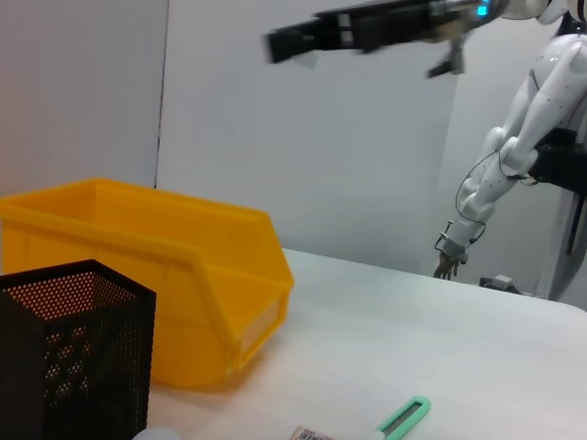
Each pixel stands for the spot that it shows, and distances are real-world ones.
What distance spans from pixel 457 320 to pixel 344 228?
0.772ft

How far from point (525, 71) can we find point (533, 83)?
0.392 metres

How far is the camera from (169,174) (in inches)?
34.98

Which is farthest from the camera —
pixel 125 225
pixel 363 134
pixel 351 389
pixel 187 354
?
pixel 363 134

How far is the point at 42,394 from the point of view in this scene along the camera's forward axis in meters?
0.330

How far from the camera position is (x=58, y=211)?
546mm

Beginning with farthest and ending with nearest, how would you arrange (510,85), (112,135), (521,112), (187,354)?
1. (510,85)
2. (521,112)
3. (112,135)
4. (187,354)

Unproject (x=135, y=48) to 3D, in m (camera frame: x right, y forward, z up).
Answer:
(-0.195, 0.763, 0.213)

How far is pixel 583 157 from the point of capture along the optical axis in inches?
73.28

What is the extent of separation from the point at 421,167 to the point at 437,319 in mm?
240

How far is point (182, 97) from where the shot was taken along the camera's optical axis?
858mm

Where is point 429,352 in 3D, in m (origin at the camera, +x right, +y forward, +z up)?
(0.131, 0.598, -0.128)

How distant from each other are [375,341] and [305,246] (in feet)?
0.973

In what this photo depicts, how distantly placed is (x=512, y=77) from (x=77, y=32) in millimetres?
2015

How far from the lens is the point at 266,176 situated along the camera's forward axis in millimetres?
868

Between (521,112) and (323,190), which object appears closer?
(323,190)

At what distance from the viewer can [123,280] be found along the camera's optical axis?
39.1 centimetres

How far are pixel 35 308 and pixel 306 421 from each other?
0.679ft

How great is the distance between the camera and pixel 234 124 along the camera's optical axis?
85.7cm

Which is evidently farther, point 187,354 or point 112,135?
point 112,135

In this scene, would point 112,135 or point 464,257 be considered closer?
point 112,135

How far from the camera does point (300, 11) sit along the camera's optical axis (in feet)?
2.644

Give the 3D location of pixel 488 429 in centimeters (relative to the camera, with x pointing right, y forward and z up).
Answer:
(14.9, 48.1, -16.1)
